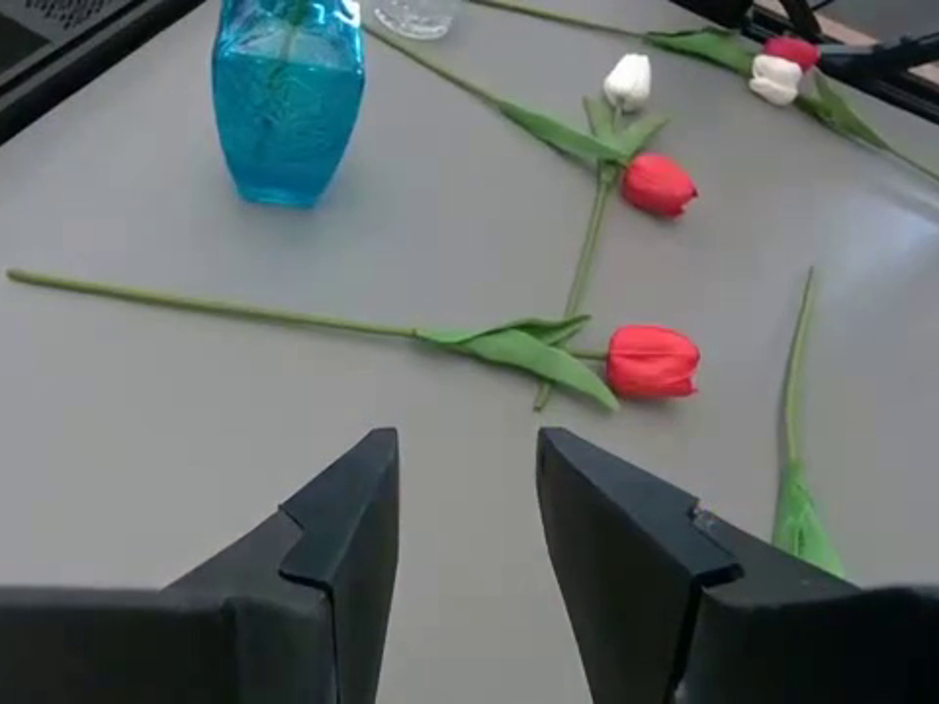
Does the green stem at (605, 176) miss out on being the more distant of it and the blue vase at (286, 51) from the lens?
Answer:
no
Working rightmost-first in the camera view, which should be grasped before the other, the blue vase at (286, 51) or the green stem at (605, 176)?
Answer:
the green stem
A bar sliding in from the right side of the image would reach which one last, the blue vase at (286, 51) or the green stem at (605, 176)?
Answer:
the blue vase
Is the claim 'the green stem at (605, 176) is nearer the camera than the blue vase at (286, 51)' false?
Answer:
yes
